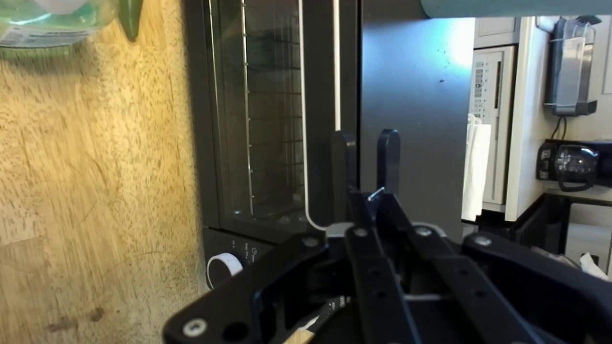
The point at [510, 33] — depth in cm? 122.5
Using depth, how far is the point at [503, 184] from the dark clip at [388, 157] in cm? 134.9
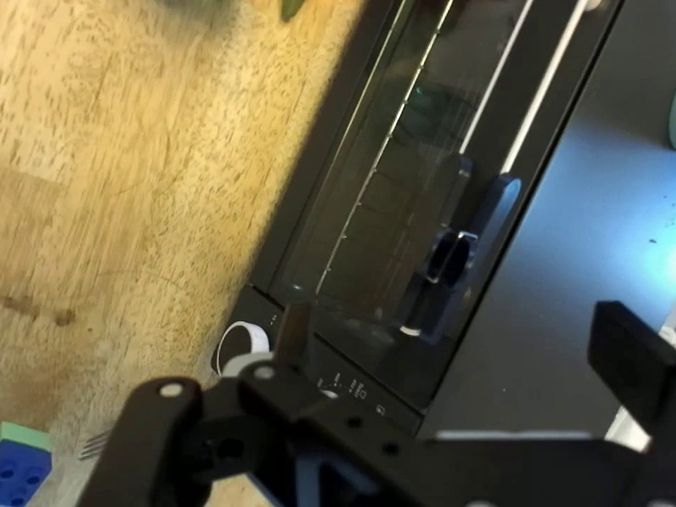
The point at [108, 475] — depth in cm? 8.5
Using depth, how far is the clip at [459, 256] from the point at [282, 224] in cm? 17.6
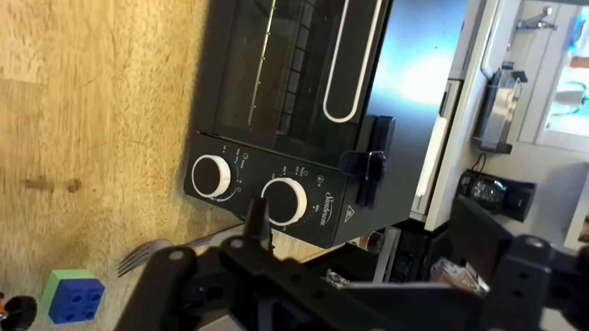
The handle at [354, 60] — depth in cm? 24.0
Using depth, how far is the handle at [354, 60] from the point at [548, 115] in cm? 186.0
